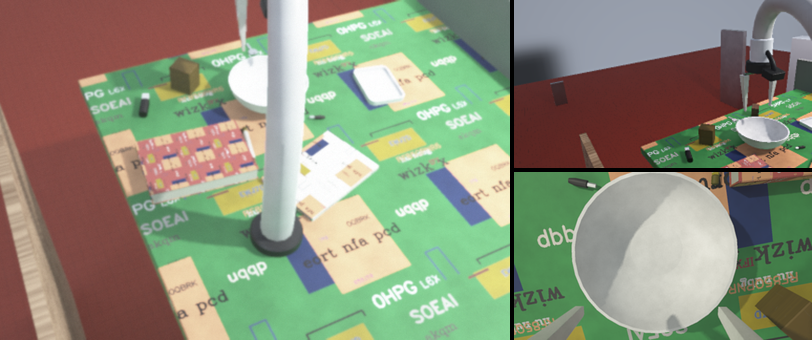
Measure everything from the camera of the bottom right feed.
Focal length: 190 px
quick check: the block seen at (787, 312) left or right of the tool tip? right
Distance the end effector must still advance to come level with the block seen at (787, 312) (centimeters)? 6.6
